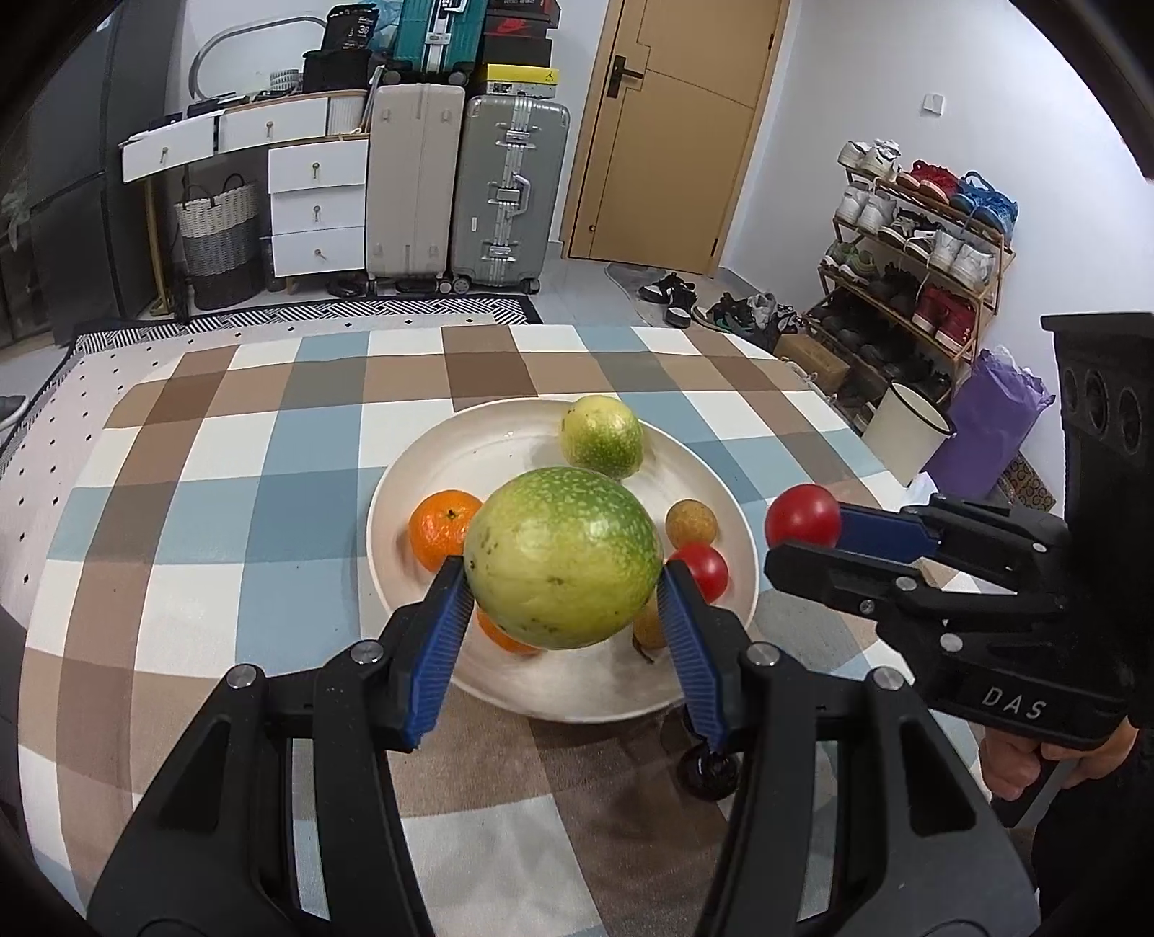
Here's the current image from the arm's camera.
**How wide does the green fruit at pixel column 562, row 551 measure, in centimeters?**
Roughly 5.0cm.

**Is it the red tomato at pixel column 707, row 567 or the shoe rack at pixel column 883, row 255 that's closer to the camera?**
The red tomato.

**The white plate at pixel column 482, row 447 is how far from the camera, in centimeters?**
Roughly 29.6cm.

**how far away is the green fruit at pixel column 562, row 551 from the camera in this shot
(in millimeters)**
Roughly 105mm.

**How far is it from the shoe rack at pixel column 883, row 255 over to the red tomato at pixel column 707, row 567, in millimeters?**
Roughly 1894mm.

